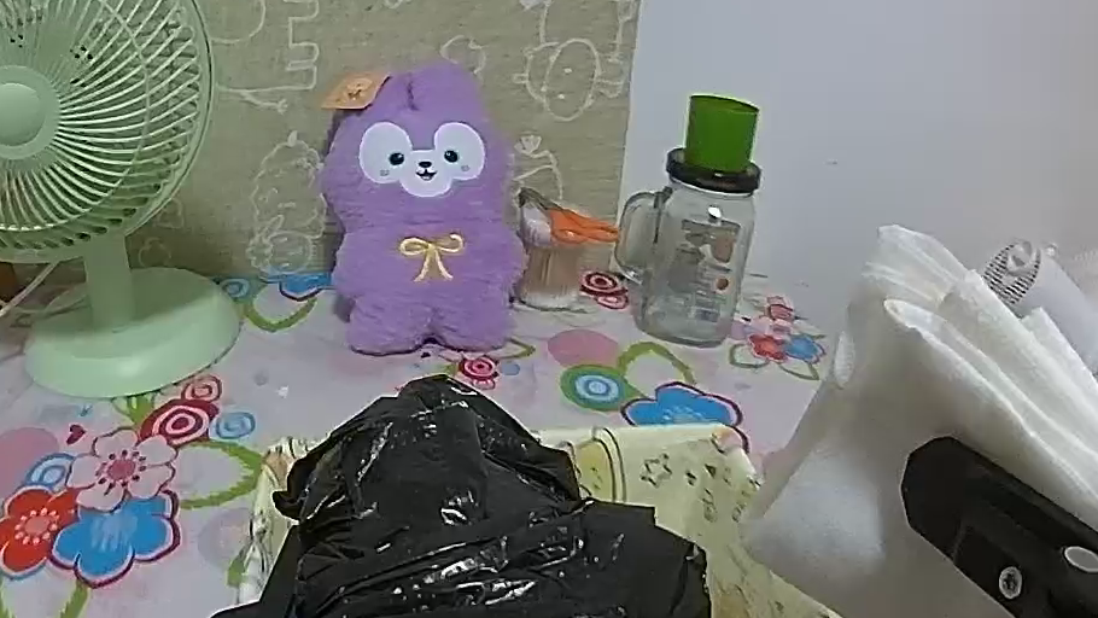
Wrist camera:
Prompt: Looking at this image, is the green desk fan placed to the right or the left of the purple plush toy?
1) right
2) left
Response: 2

Prompt: To reach the green desk fan, which way would the small cup need to slide across the image, right or left?
1) left
2) right
Response: 1

Prompt: From what you can see on screen, is the green desk fan up or down from the patterned board seen at column 515, row 45?
1) down
2) up
Response: 1

Prompt: Relative to the camera, is the purple plush toy closer or farther than the green desk fan?
1) farther
2) closer
Response: 1

Prompt: Is a gripper opening of 11 cm too small to fit around the purple plush toy?
1) Yes
2) No
Response: 1

